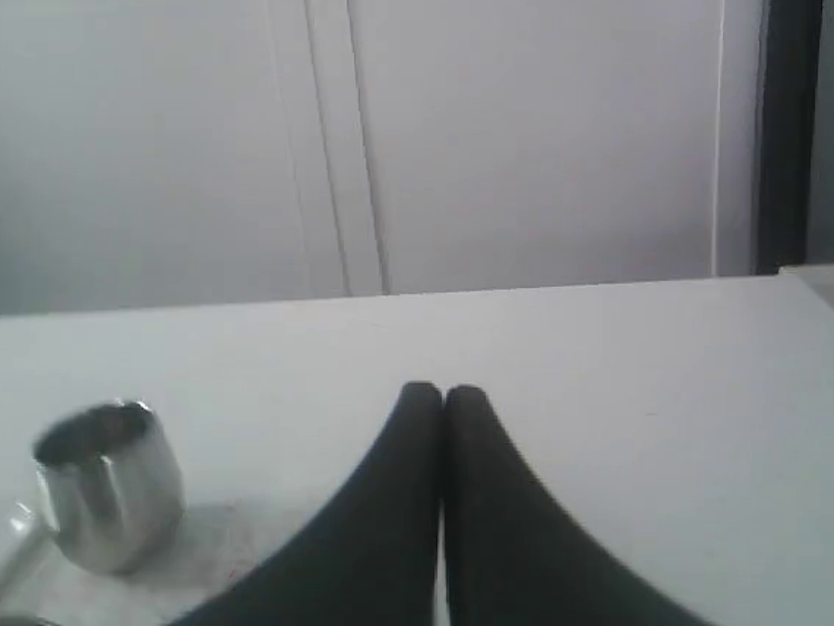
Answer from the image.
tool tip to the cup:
35 centimetres.
